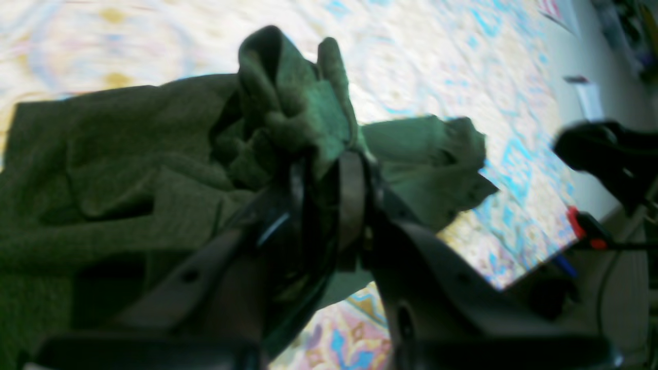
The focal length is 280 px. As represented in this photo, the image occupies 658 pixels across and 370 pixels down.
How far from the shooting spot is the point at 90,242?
0.423 feet

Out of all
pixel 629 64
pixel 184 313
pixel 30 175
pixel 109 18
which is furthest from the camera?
pixel 629 64

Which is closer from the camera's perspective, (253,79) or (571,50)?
(253,79)

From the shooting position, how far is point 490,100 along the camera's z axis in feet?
1.418

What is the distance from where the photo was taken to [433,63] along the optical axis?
36.0cm

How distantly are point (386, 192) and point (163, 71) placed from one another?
179mm

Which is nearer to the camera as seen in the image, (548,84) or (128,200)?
(128,200)

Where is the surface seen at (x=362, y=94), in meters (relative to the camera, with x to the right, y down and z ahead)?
(0.028, -0.095, 0.282)

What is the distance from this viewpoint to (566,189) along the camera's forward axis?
1.810 ft

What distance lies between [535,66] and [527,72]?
0.048m

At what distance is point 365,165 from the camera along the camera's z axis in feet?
0.332

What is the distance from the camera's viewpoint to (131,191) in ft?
0.462

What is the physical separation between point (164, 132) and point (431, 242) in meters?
0.151

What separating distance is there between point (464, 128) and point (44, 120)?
1.235ft

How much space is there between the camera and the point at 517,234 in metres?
0.426

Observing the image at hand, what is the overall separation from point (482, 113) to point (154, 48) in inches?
16.28

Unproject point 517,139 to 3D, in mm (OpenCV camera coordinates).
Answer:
(308, -82, 467)

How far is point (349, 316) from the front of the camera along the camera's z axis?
0.788 ft

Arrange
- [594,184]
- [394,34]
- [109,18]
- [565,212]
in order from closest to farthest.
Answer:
1. [109,18]
2. [394,34]
3. [565,212]
4. [594,184]

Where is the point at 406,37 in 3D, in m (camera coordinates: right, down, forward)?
(0.087, -0.182, 0.335)

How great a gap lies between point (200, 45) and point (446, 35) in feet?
1.089

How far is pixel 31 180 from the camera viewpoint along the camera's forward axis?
13.2 centimetres

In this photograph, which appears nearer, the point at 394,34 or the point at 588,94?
the point at 394,34
